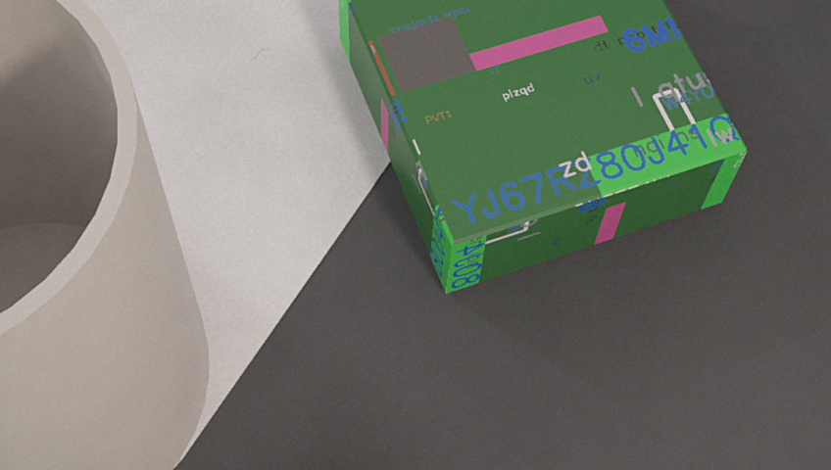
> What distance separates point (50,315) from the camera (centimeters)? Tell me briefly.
It's roughly 20.0 cm from the lens.
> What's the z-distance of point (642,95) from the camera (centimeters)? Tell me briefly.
Somewhere near 30.6 cm.
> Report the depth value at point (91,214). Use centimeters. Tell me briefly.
Around 30.5 cm.
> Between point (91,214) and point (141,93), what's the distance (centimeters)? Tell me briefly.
Estimated: 4.3 cm.
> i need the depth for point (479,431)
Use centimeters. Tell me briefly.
Point (479,431) sits about 29.7 cm away.
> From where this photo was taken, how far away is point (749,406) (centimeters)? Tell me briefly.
Roughly 30.2 cm.
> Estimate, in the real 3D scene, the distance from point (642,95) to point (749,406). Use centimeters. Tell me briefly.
About 7.6 cm apart.
